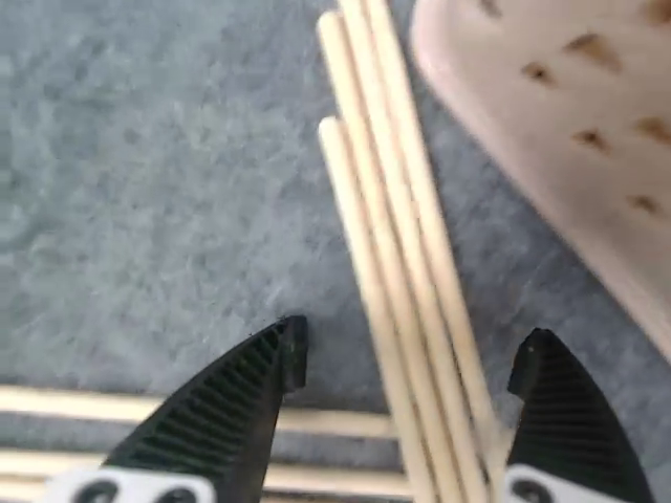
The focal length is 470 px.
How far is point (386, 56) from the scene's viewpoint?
12.7 centimetres

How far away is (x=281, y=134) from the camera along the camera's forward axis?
13.3 cm

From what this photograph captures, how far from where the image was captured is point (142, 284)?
13.6 centimetres

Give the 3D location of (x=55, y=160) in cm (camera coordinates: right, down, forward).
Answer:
(-7.6, -2.4, 13.2)

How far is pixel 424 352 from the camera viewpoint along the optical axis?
138 millimetres

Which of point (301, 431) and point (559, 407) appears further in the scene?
point (301, 431)

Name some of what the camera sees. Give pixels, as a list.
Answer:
- basket wall [565, 137]

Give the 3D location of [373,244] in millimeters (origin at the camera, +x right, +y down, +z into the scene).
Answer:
(12, -1, 134)

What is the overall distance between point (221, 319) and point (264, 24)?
8.2 centimetres

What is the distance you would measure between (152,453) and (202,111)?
0.290 ft

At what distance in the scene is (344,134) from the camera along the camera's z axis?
0.131 metres

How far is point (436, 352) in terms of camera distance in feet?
0.450

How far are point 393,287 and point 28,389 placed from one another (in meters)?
0.108

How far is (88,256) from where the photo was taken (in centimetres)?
13.4

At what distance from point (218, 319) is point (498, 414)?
0.288ft

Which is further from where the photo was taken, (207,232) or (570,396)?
(207,232)

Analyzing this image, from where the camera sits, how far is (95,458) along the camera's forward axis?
0.137 metres
